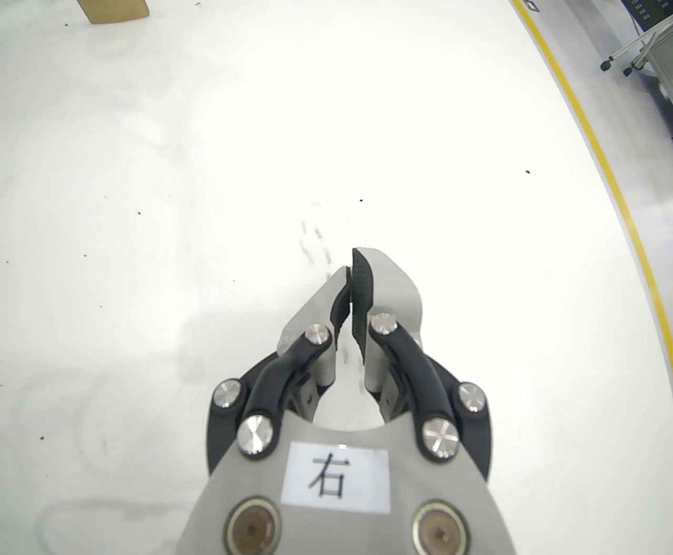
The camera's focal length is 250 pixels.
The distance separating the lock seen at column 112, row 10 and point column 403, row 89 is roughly 23 centimetres.
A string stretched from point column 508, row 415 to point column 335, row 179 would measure 19 centimetres.
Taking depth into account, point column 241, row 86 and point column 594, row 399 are 35 centimetres apart.
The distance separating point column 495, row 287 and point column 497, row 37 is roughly 26 centimetres.
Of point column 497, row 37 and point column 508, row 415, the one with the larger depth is point column 497, row 37.
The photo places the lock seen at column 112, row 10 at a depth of 16 centimetres.
